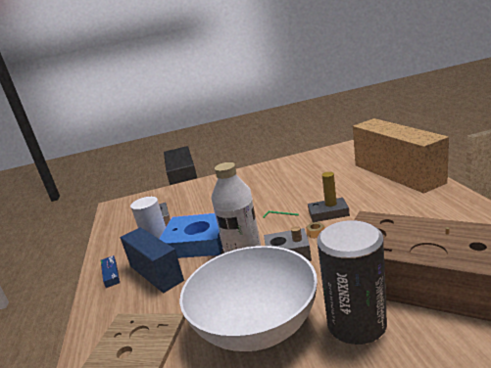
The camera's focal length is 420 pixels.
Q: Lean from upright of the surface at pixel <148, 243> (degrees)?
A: 90°
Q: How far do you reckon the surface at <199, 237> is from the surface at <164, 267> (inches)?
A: 3.6 inches
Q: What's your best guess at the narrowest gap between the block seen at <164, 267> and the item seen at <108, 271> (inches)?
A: 0.8 inches
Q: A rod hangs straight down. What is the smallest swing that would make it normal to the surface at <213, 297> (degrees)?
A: 51°
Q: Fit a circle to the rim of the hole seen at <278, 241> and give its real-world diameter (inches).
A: 1.0 inches
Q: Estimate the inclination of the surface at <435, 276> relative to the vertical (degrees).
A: 0°
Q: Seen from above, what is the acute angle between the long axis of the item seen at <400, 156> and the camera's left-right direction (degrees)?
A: 65°
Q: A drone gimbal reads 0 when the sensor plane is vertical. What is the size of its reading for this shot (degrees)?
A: 23°
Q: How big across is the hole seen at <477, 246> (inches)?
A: 0.7 inches
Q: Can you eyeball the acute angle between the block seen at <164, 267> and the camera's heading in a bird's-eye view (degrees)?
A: 35°
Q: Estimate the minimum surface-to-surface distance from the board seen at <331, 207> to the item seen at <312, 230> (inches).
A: 0.9 inches
